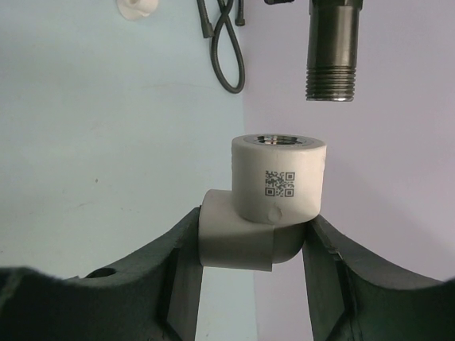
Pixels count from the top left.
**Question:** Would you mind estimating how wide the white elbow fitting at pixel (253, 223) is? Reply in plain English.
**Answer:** Something like 0.046 m.

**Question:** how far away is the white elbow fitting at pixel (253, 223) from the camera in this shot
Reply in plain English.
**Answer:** I'd estimate 0.119 m.

